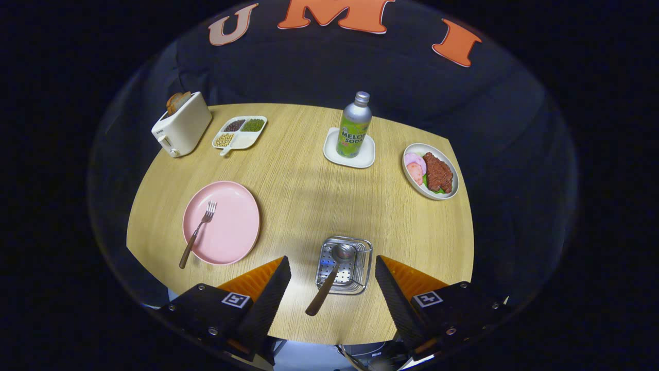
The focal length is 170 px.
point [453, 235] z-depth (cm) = 34.5
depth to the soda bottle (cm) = 31.5
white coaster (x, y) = [332, 152]
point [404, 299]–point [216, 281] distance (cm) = 36.1
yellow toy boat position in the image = not found
